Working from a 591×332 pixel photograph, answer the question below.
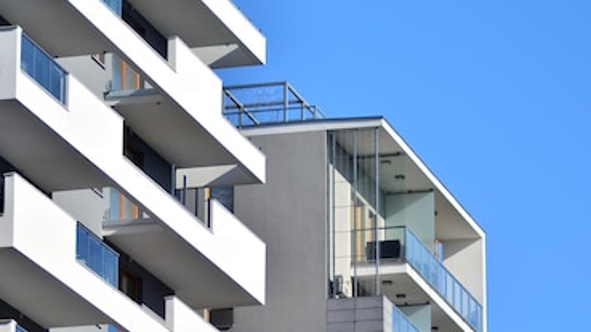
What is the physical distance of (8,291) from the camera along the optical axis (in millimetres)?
53482

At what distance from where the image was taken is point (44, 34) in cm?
5643

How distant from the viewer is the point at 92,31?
56.5 m

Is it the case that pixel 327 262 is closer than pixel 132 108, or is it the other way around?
pixel 132 108

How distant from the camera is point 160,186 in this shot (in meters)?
61.8

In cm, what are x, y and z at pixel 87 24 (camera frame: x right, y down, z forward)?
(-402, -272, 5614)

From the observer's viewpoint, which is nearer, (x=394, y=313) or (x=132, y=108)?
(x=132, y=108)

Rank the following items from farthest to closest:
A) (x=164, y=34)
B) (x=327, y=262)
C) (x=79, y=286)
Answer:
1. (x=327, y=262)
2. (x=164, y=34)
3. (x=79, y=286)

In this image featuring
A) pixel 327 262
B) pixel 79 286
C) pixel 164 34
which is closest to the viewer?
pixel 79 286

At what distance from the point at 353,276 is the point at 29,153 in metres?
23.6

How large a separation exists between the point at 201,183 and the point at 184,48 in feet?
16.1

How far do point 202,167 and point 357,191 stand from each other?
48.3ft

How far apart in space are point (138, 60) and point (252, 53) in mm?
7694

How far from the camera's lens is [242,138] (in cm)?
6424

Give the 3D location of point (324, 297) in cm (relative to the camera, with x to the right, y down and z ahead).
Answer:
(75, 341, 7561)

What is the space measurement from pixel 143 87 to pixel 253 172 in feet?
11.8

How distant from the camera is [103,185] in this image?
5655 cm

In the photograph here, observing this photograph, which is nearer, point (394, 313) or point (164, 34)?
point (164, 34)

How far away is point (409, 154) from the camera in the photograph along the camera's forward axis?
7929 cm

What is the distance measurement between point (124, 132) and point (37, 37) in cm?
538

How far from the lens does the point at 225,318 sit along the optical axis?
75.4 metres

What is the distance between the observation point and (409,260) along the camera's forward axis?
3099 inches

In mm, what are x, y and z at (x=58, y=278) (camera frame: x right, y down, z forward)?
(-4328, 2047, 53130)
